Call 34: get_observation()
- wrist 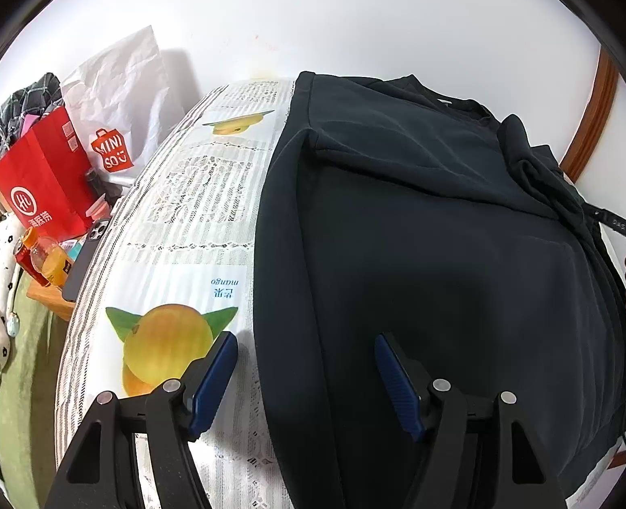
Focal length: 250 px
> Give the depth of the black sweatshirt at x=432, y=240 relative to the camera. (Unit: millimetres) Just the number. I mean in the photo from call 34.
158
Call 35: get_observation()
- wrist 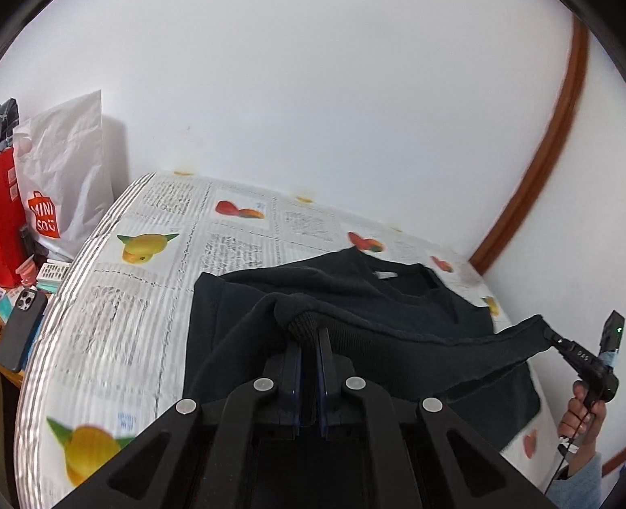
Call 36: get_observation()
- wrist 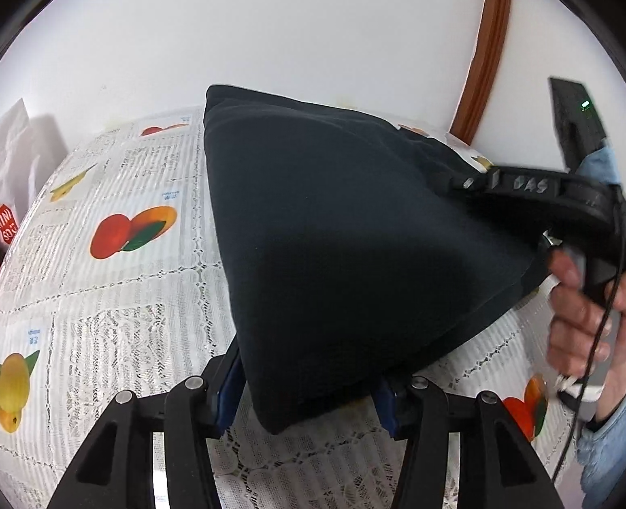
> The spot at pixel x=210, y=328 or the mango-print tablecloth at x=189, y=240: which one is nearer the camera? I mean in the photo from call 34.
spot at pixel x=210, y=328
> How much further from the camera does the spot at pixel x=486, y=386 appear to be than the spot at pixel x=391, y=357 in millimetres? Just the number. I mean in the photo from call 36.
24
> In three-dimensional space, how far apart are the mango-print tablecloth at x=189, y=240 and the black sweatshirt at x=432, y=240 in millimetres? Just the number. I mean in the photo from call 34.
165
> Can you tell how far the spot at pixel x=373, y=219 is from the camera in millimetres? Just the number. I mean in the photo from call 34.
165
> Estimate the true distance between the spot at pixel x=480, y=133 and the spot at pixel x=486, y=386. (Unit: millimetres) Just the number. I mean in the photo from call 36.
724
